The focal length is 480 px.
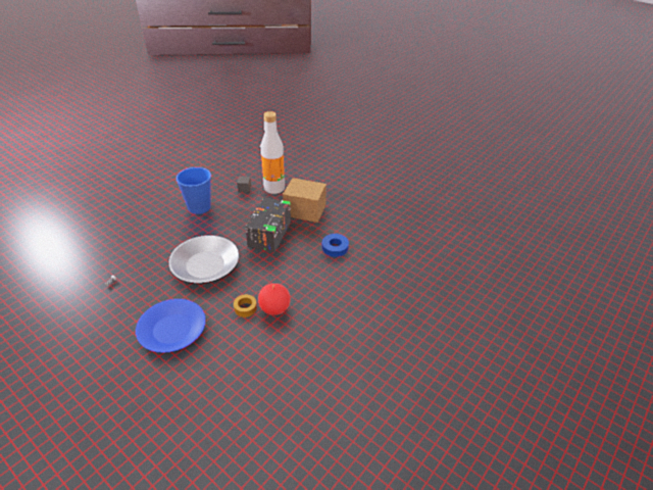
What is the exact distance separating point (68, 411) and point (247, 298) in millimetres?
395

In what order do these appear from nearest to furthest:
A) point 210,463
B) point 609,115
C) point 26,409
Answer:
point 210,463
point 26,409
point 609,115

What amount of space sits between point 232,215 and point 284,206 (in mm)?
167

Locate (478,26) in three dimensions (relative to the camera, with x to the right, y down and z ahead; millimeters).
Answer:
(804, -1161, 2569)

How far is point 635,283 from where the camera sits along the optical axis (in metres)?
1.150

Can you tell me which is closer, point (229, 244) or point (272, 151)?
point (229, 244)

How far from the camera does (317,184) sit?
1.305m

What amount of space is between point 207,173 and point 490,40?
1785 mm

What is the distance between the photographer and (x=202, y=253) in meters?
1.193

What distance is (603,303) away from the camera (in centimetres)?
109.9

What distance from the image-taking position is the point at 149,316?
1.028 meters

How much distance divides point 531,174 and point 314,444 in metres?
1.086

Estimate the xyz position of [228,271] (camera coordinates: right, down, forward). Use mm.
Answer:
(-228, 60, 1122)

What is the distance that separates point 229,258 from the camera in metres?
1.173

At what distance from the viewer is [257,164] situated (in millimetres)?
1508

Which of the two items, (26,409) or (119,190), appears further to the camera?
(119,190)

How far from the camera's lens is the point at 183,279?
1098 millimetres
